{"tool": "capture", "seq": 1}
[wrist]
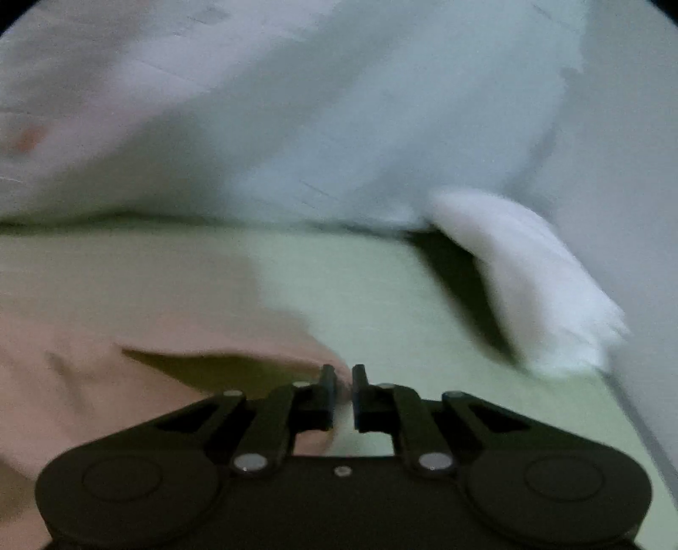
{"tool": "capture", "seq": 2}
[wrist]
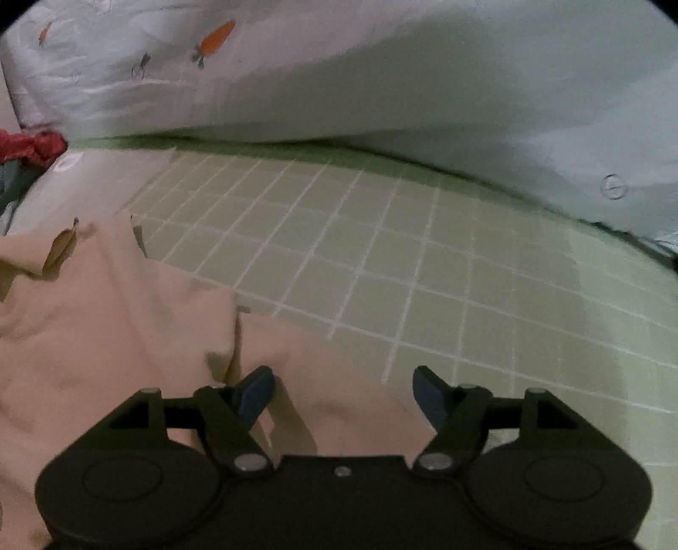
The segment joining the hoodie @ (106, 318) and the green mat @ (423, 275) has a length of 0.232 meters.
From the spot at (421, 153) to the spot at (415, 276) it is 0.160 meters.
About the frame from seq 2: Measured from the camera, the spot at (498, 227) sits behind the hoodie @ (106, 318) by 0.074 meters.
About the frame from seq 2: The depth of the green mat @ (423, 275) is 0.216 meters.
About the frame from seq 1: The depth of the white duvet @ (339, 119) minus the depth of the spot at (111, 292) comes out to 0.093 meters.
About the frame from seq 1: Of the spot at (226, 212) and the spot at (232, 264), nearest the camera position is the spot at (232, 264).
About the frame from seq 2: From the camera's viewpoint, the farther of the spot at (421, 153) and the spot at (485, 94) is the spot at (421, 153).
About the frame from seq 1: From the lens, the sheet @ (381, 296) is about 0.361 meters away.
